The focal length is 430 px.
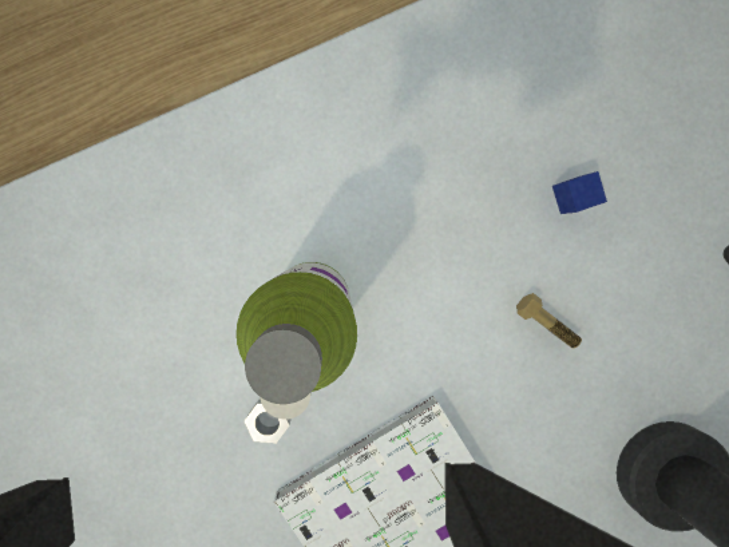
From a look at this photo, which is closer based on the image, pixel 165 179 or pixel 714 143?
pixel 165 179

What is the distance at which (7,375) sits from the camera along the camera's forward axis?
0.35 metres

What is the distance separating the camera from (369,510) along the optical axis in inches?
14.30

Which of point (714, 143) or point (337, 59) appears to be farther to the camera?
point (714, 143)

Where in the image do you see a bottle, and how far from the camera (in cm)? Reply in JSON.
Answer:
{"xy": [290, 347], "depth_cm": 16.8}

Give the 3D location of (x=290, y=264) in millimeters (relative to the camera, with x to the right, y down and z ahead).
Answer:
(-62, -8, 360)

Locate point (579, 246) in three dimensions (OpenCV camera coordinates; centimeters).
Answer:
(18.1, -2.3, 37.5)

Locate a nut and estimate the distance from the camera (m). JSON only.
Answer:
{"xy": [264, 429], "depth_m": 0.361}

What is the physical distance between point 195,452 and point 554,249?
35.2 cm

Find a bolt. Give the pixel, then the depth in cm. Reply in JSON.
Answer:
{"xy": [546, 320], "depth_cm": 36.2}

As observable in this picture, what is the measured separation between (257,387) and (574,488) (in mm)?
350

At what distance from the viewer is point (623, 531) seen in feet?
1.30

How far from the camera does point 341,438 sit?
0.37 metres

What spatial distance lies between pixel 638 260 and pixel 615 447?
0.541ft

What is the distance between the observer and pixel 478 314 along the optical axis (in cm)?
37.4

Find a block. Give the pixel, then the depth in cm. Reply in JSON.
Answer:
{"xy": [579, 193], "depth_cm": 34.6}

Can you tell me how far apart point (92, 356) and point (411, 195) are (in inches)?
11.83

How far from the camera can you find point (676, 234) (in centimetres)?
37.9

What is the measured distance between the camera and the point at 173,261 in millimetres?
353

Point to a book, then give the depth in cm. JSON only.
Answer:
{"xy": [383, 511], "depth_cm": 36.4}

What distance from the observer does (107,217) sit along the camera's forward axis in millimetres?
347
